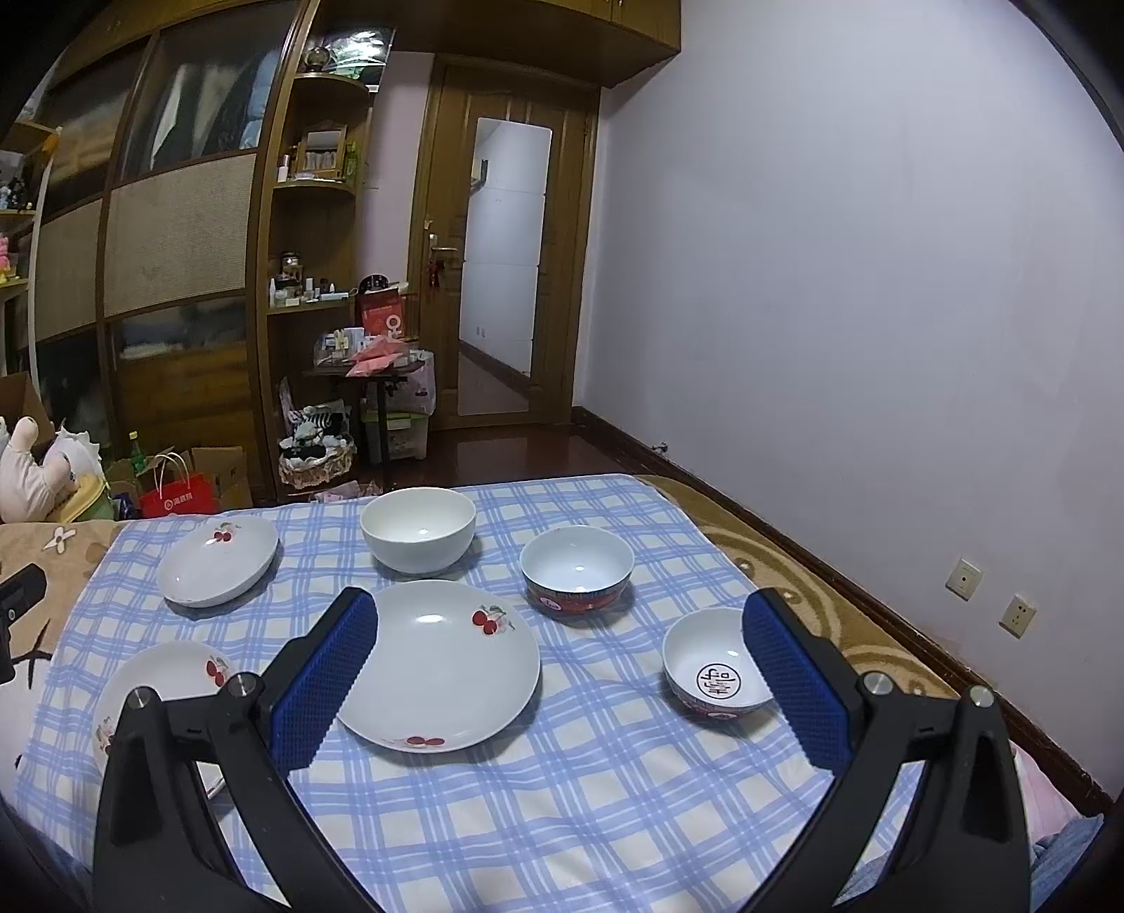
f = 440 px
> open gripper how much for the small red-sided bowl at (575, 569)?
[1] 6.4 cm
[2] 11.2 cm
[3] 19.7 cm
[2] 11.2 cm
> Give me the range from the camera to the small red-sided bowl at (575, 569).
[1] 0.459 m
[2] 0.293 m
[1] 0.459 m
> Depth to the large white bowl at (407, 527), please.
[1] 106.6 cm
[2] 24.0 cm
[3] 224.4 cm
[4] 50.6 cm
[4] 50.6 cm
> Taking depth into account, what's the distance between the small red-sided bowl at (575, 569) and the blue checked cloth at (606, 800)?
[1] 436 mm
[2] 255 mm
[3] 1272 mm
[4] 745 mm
[2] 255 mm
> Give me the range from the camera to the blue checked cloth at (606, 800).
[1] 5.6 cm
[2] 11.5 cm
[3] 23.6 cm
[3] 23.6 cm
